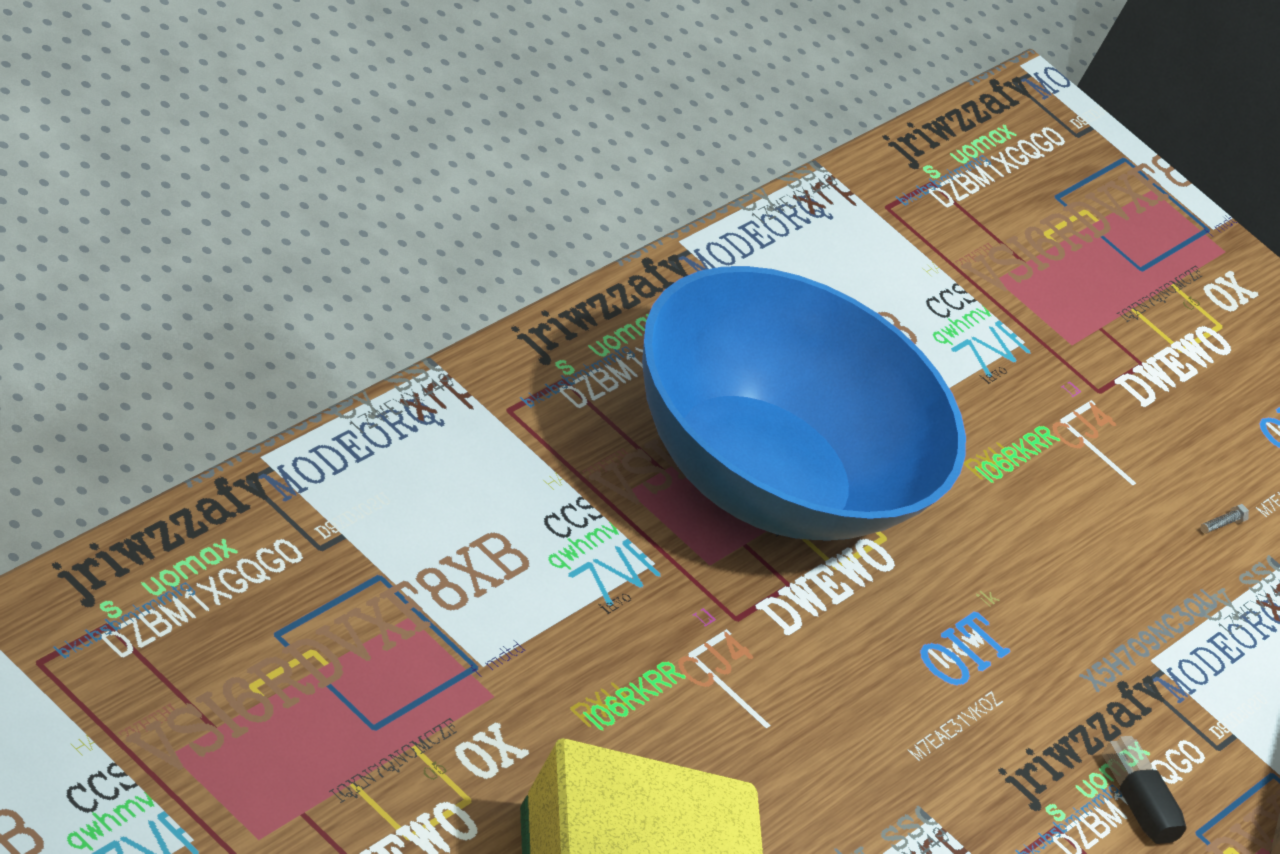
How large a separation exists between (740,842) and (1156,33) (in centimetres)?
156.9

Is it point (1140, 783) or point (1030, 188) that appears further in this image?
point (1030, 188)

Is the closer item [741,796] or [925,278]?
[741,796]

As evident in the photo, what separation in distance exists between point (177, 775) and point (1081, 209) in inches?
21.48

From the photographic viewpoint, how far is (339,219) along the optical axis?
261.5 cm

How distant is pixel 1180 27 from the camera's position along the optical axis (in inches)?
114.16

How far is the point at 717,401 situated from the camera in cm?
161.8

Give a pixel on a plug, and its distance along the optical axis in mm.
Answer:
(1145,791), 1547 mm

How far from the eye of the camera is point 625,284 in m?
1.652

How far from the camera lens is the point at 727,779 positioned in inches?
56.59

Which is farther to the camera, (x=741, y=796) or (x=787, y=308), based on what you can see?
(x=787, y=308)

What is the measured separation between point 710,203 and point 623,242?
0.084m

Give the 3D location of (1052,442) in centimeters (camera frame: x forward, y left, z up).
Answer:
(168.4, -15.2, -0.6)

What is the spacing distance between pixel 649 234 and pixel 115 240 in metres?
0.352

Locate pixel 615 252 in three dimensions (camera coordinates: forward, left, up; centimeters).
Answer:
(269.3, 1.4, 10.3)

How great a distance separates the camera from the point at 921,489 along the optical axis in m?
1.590

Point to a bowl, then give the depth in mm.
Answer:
[797, 404], 1630 mm

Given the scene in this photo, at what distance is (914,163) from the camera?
1.776 m

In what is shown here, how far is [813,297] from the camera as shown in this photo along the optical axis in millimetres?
1627
